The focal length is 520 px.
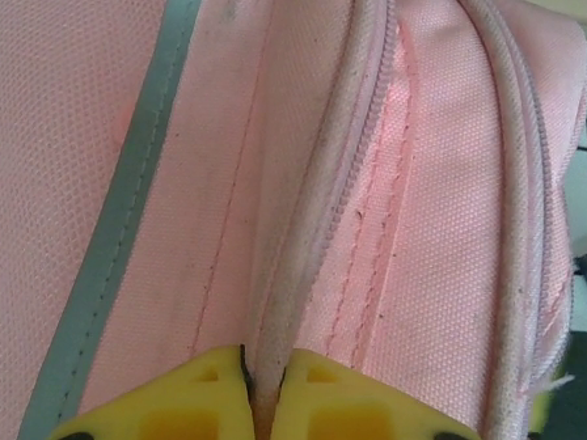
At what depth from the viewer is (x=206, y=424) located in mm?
71

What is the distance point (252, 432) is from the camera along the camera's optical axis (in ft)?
0.22

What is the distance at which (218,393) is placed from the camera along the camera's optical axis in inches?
2.95

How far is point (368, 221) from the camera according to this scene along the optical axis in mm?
115

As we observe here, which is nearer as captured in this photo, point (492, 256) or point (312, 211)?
point (312, 211)

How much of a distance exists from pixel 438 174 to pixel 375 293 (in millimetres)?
31

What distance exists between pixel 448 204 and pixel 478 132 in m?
0.02

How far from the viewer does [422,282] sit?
114 mm

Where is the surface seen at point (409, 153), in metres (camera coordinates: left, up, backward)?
(-0.026, 0.015, -0.119)

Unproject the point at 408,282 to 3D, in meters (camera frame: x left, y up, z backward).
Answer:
(-0.024, -0.013, -0.114)

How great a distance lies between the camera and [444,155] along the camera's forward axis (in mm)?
120

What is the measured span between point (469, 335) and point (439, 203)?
0.03 m

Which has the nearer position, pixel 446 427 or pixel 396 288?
pixel 446 427

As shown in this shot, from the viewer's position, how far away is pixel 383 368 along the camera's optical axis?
0.11m

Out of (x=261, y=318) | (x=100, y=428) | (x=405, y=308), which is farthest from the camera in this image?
(x=405, y=308)

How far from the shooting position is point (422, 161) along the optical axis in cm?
11.9

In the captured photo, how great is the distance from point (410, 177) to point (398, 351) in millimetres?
38

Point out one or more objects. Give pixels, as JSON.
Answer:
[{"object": "student bag", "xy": [159, 134]}]
